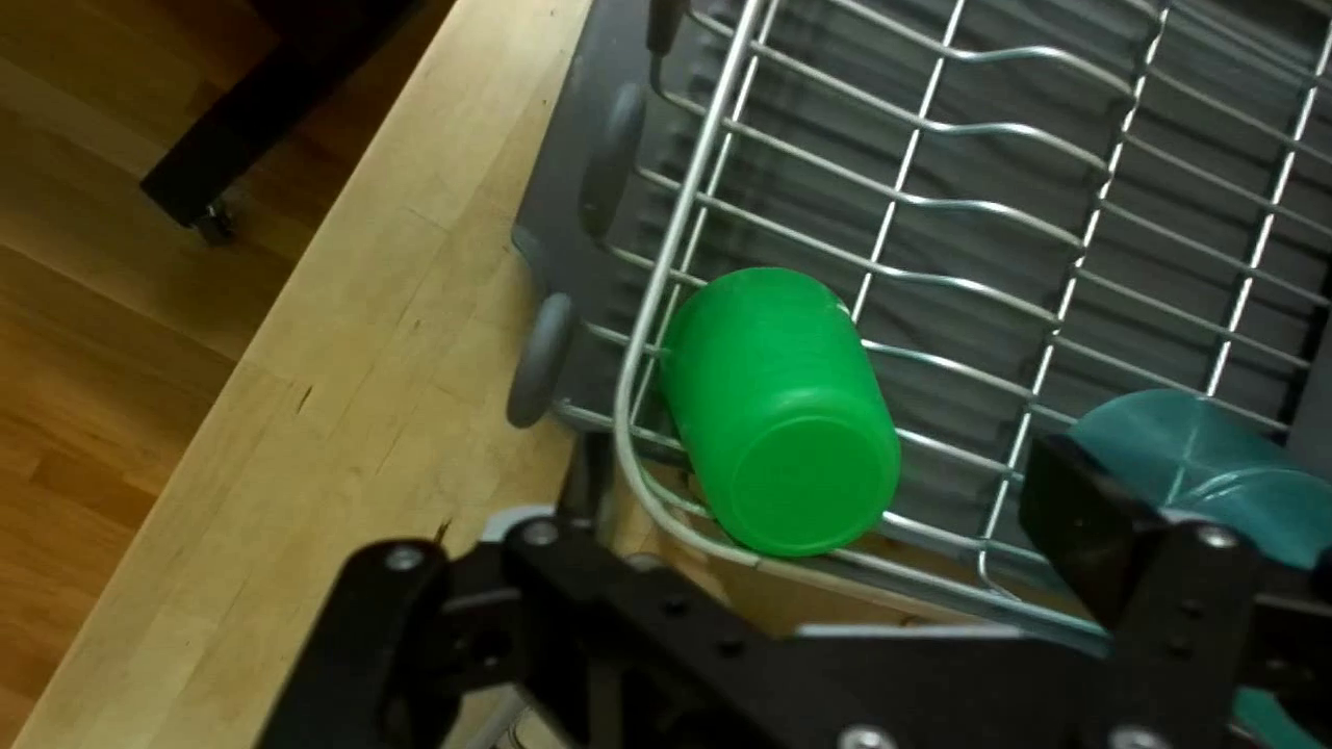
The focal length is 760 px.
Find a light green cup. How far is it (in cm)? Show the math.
Position in the image: (770, 386)
Endpoints: (686, 449), (873, 374)
Span in pixels = √((873 − 686)² + (449 − 374)²) = 201 px
Real span ≈ 6.0 cm
Distance = focal length × real span ÷ span in pixels = 760 × 6.0 ÷ 201 = 22.7 cm
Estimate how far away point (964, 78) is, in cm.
31.1
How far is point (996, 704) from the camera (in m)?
0.084
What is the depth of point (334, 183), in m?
1.194
